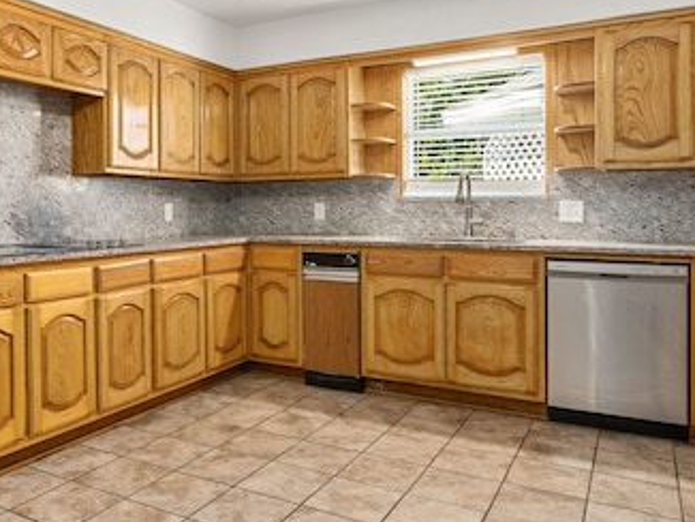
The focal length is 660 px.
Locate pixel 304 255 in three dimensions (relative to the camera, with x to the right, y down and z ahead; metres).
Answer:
(-0.29, -0.04, 4.24)

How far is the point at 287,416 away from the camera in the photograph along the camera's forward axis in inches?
143

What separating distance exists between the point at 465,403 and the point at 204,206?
2352mm

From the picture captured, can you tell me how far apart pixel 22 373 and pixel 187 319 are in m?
1.19

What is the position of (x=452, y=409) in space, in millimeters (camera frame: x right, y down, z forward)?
(556, 818, 3871)

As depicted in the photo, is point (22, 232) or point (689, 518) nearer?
point (689, 518)

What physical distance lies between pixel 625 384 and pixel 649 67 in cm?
168

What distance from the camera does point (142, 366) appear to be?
11.4 feet

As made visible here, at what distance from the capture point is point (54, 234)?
3.63 metres

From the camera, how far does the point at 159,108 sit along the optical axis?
4063 mm

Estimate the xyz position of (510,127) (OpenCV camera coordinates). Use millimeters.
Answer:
(1008, -862, 4366)

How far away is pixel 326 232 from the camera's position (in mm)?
4884

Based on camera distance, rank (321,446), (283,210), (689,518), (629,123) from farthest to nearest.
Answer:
(283,210) → (629,123) → (321,446) → (689,518)

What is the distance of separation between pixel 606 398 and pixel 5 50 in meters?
3.44

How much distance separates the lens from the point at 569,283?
3602 mm

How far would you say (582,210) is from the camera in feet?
13.7

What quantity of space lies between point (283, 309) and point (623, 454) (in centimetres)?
204

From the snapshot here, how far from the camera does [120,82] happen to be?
12.2ft

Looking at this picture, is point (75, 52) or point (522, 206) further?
point (522, 206)

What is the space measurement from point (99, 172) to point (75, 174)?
0.19 meters

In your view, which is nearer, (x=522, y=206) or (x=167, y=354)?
(x=167, y=354)

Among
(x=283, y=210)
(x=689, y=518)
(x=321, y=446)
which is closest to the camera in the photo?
(x=689, y=518)

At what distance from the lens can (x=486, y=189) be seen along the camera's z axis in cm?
444
